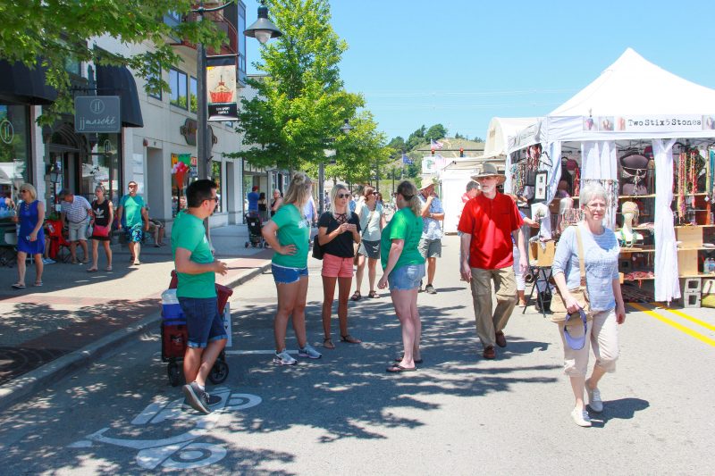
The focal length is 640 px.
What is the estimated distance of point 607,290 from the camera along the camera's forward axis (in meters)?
4.49

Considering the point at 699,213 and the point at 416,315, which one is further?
the point at 699,213

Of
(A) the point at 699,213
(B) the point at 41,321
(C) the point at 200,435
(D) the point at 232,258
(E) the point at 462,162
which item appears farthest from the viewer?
(E) the point at 462,162

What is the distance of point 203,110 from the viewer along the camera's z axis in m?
12.6

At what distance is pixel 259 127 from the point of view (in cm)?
2377

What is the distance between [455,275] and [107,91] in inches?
380

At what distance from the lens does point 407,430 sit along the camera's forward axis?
14.6 feet

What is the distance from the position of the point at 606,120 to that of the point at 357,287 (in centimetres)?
443

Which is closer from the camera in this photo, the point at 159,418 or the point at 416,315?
the point at 159,418

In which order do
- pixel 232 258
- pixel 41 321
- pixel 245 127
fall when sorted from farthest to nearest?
pixel 245 127 → pixel 232 258 → pixel 41 321

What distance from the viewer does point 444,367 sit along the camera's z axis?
20.1 ft

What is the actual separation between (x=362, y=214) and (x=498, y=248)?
404 cm

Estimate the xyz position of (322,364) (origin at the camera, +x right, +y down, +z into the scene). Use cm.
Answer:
(-34, 122, 621)

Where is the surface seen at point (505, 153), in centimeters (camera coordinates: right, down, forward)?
(339, -194, 1475)

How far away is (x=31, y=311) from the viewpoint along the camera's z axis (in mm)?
8297

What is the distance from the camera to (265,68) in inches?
987

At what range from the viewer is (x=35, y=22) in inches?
231

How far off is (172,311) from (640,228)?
6817 mm

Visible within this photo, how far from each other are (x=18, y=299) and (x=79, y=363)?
3647 millimetres

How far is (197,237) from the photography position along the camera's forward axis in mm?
4766

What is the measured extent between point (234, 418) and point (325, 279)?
235cm

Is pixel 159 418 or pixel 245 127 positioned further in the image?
pixel 245 127

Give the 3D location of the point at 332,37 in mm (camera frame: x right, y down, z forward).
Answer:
(-1057, -8347, 26750)
